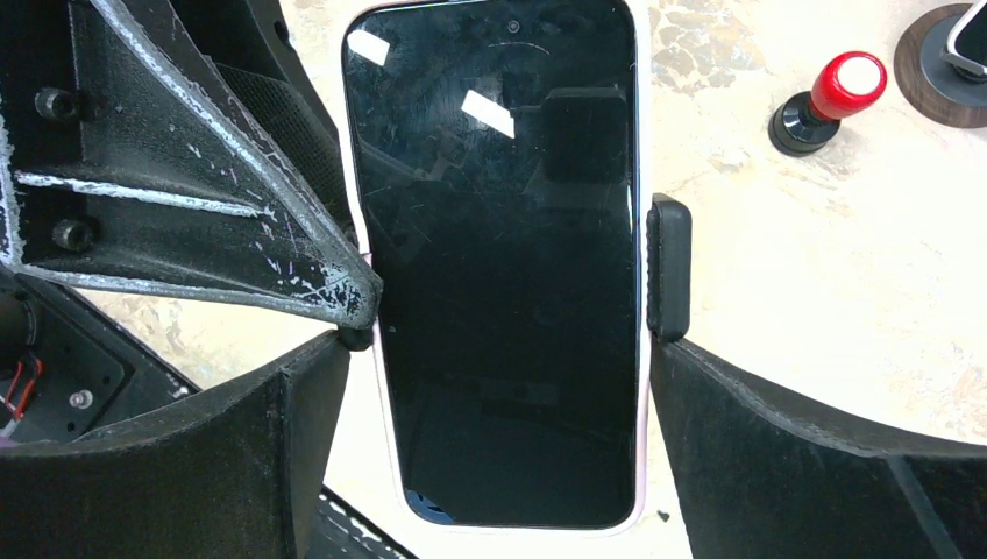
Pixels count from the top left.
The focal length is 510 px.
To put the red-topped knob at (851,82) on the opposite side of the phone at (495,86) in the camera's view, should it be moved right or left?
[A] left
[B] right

[A] left

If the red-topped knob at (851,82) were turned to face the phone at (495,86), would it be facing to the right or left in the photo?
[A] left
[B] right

[A] left

